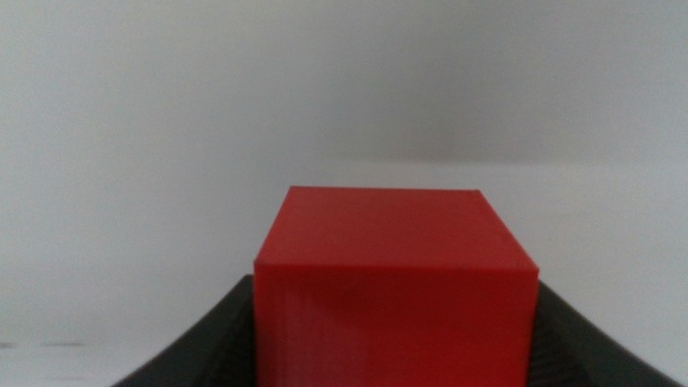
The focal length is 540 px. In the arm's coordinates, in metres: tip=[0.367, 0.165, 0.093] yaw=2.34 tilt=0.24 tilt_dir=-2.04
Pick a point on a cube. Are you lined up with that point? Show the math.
Cube: pixel (394, 286)
Going straight down, the gripper lands at: (385, 321)
Error right in the image ≈ 0.002 m
Error up in the image ≈ 0.012 m
Image right, in the arm's axes = (cos(yaw), sin(yaw)) = (cos(2.34), sin(2.34)) = (-0.696, 0.718)
Image up, in the arm's axes = (-sin(yaw), cos(yaw)) = (-0.718, -0.696)
Move = error right · image right + error up · image up = 0.002 · (-0.696, 0.718) + 0.012 · (-0.718, -0.696) = (-0.010, -0.007) m
Target = tip + move = (0.367, 0.165) + (-0.010, -0.007) = (0.357, 0.158) m
Length of the move = √((-0.010)² + (-0.007)²) = 0.012 m
Lined up (within 0.02 m)? 0.012 < 0.02, so yes
